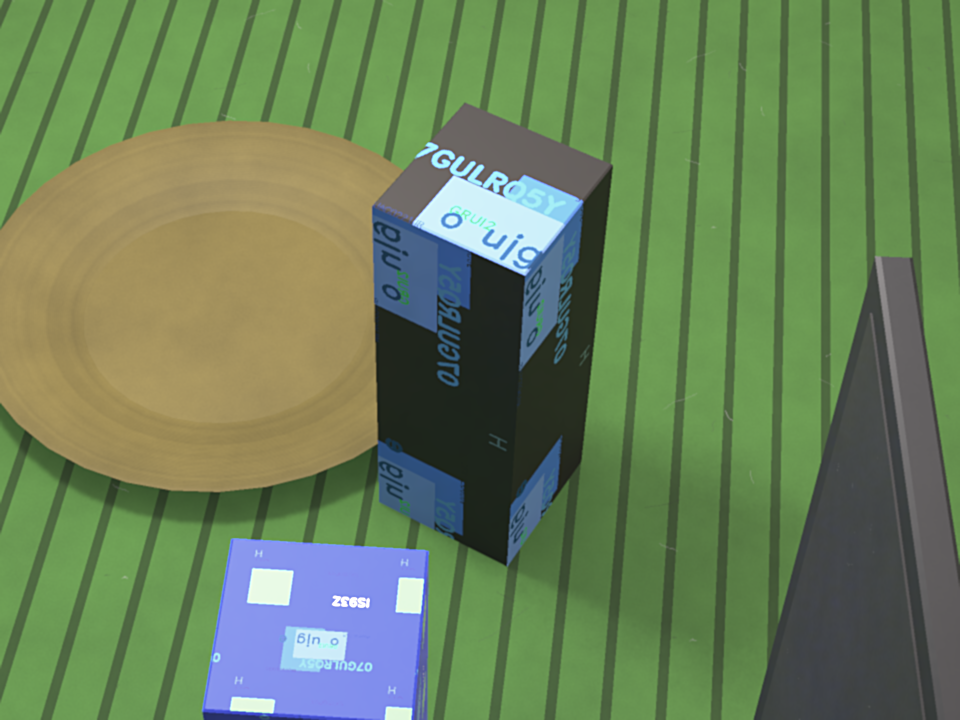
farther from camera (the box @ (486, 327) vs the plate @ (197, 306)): The plate.
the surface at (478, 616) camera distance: 88.0 centimetres.
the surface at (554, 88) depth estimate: 110.9 centimetres.
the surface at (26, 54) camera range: 111.7 centimetres.
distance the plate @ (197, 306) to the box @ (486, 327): 25.6 centimetres.
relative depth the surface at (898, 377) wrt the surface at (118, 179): -64.5 centimetres.
